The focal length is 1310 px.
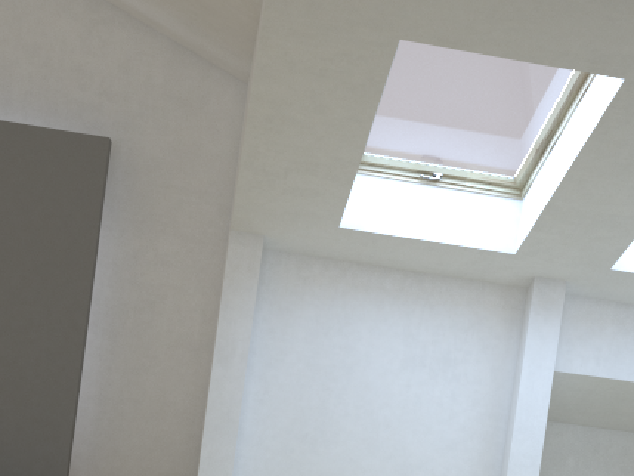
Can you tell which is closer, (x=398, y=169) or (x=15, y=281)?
(x=398, y=169)

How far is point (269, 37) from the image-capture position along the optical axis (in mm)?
6093

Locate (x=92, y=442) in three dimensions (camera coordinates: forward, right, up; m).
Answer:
(8.63, -1.48, -1.35)

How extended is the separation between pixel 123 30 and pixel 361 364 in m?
2.73

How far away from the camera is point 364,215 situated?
7.66m

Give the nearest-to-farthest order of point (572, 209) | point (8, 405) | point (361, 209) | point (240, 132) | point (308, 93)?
point (308, 93) → point (572, 209) → point (361, 209) → point (8, 405) → point (240, 132)

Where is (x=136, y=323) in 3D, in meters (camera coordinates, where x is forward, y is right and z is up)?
(8.72, -1.18, -0.56)

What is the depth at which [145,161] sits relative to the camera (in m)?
8.81

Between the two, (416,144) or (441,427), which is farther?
(441,427)

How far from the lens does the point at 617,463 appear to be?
351 inches

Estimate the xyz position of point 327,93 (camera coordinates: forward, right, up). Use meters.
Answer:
(6.44, 0.05, 0.68)

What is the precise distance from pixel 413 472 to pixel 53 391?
2.32 metres

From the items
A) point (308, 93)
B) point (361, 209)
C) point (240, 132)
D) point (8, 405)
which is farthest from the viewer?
point (240, 132)

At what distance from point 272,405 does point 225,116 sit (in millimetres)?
2073

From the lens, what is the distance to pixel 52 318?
27.5 feet

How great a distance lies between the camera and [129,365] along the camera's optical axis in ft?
28.5

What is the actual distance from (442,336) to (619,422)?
5.35 feet

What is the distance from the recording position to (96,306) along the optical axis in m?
8.71

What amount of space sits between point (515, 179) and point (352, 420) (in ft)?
5.71

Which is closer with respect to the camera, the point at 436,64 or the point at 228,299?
the point at 436,64

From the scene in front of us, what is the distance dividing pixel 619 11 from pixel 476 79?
1320 millimetres

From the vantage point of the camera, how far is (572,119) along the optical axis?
690 cm

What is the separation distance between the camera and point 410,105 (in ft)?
23.5
